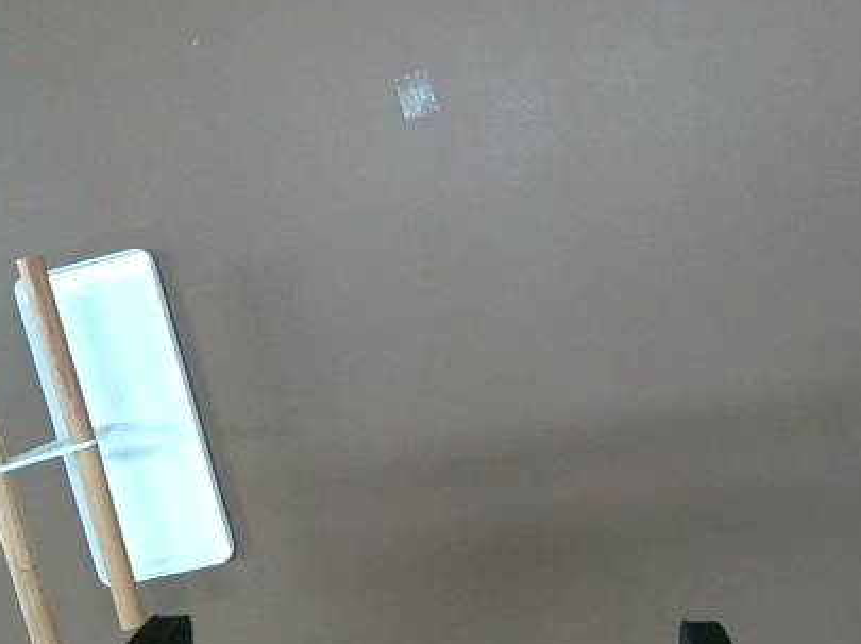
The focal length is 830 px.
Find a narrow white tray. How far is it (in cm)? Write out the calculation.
Location: (109, 296)
Edges: (99, 258), (187, 569)
Size in the image = √((187 - 99)² + (569 - 258)²) = 323 px
Actual size ≈ 24.0 cm
Depth = focal length × actual size / size in the image = 830 × 24.0 / 323 = 61.7 cm
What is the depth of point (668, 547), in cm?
59.5
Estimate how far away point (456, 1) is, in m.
0.568
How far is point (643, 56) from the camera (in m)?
0.563
